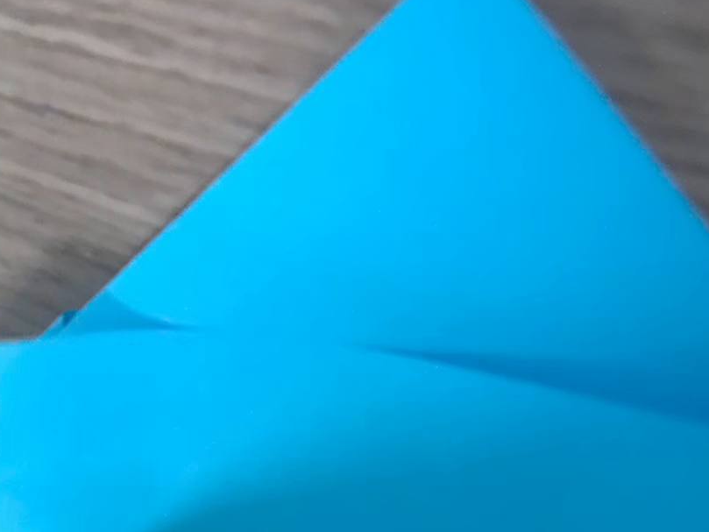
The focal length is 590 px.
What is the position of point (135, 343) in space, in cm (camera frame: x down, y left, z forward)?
(0.9, 2.6, 6.9)

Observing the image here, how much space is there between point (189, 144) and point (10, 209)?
0.092 ft

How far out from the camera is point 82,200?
2.73 inches

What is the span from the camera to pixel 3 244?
0.072 meters

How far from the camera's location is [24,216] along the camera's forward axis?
0.071m

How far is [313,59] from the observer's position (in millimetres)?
63

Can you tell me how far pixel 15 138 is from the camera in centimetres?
6.8

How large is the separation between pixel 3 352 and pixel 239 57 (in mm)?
50

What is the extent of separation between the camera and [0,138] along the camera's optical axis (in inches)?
2.68

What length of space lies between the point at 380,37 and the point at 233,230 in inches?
0.88

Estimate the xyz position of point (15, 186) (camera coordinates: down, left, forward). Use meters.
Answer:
(-0.010, 0.044, 0.070)

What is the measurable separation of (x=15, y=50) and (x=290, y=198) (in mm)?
39

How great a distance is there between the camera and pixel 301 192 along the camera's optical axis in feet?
0.205

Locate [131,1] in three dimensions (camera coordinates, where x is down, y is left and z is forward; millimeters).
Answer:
(-28, 24, 63)

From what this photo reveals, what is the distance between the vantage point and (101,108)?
66mm

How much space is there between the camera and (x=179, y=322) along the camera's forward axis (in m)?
0.068
